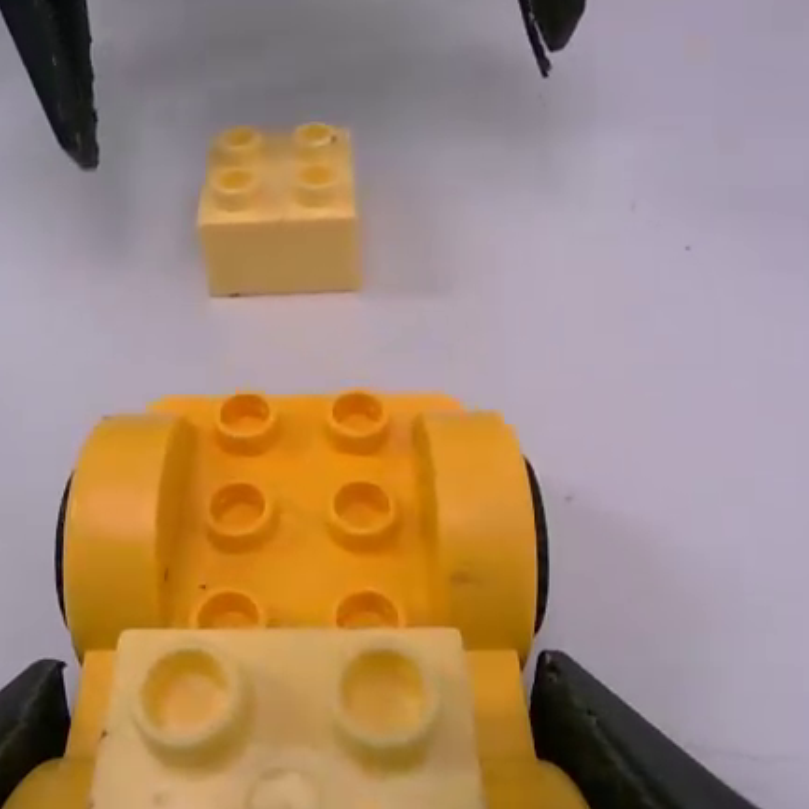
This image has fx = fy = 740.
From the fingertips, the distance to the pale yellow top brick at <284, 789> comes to 0.04 m.
